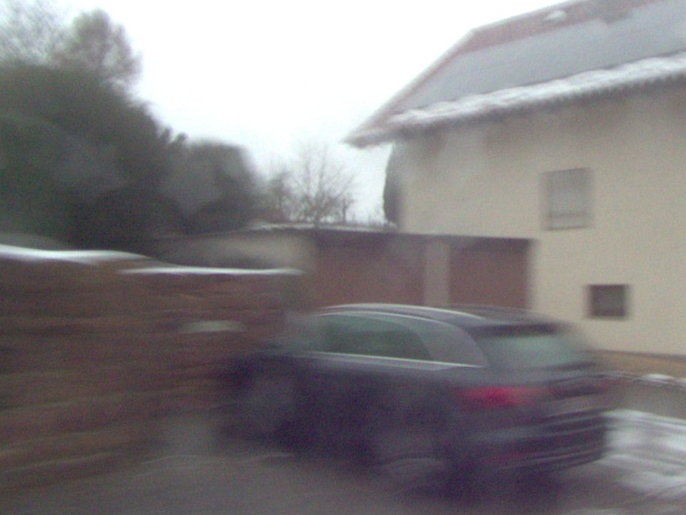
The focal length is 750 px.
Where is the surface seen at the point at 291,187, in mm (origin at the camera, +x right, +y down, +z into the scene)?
(-4469, -5998, 69534)

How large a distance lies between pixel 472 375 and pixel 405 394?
64 centimetres

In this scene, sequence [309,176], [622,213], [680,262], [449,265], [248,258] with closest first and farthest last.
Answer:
[248,258]
[449,265]
[680,262]
[622,213]
[309,176]

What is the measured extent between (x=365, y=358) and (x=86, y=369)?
2221mm

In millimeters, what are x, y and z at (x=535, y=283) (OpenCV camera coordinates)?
(3761, 492, 14279)

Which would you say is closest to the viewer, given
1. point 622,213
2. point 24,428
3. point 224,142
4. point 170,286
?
point 24,428

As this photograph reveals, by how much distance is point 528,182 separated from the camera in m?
17.5

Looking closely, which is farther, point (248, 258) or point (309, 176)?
point (309, 176)

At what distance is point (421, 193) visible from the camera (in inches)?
790

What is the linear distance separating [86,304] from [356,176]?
65.4 metres

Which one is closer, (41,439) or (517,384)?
(517,384)

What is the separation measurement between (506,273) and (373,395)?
8.28 m

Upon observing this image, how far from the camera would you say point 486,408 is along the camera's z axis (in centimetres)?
522

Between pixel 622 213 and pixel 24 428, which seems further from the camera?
pixel 622 213

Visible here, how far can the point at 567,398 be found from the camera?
17.6 feet

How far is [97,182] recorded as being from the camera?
10034 mm

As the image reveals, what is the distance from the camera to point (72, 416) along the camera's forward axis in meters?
6.08

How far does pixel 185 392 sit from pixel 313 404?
327 cm

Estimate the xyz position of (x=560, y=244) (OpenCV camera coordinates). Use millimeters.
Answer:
(5026, -294, 16819)

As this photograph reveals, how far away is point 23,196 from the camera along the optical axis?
8.37 metres

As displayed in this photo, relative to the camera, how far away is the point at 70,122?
32.8 ft

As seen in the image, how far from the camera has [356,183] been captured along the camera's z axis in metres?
70.6

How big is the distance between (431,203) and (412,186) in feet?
2.62
